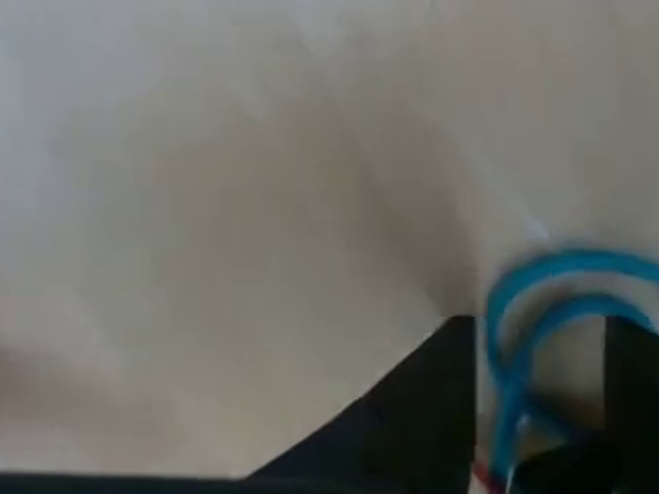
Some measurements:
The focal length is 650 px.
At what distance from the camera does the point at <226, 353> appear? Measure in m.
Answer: 0.117 metres.
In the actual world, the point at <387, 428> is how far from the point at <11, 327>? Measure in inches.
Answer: Straight line: 3.2 inches.
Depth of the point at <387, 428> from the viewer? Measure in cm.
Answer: I'd say 6.8 centimetres.
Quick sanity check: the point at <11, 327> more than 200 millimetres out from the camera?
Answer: No.
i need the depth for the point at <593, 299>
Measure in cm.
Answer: 9.7 centimetres, roughly.
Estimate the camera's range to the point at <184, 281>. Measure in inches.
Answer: About 4.4 inches from the camera.
